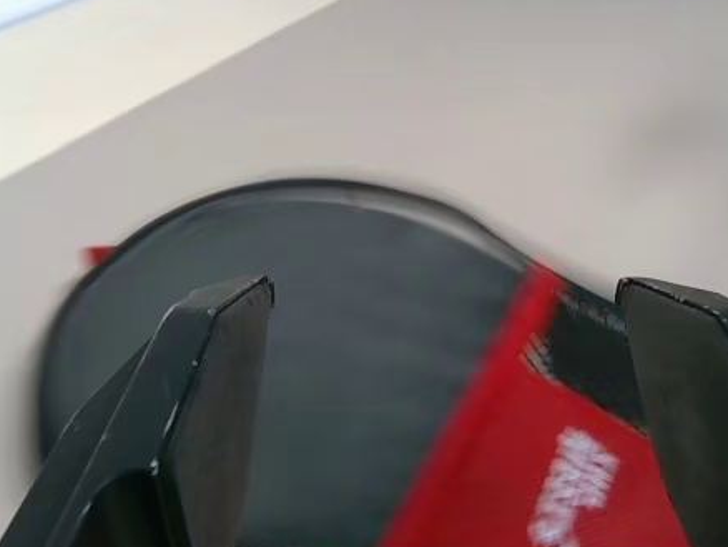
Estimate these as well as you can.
Q: Give the depth of the spot at (x=186, y=534) relative to the camera. I need it in mm. A rough figure will do. Just the number.
A: 65
Q: Say how far the spot at (x=170, y=349) is from the spot at (x=186, y=534). I need it in mm. A rough figure will do. Just the number.
A: 19
Q: distance from camera to the spot at (x=215, y=330)? I need it in mm. A rough figure will do. Just the number.
A: 76
Q: Work out how far the spot at (x=218, y=70) is from the camera's viewpoint. I need it in mm. A rough figure will do. Just the number.
A: 458
Q: At what distance from the camera does the spot at (x=673, y=401) appear? I need it in mm. A rough figure will do. Just the number.
A: 86
Q: What depth would a depth sensor at the camera report for the spot at (x=68, y=521)? I need it in mm. A rough figure will do. Just the number.
A: 59
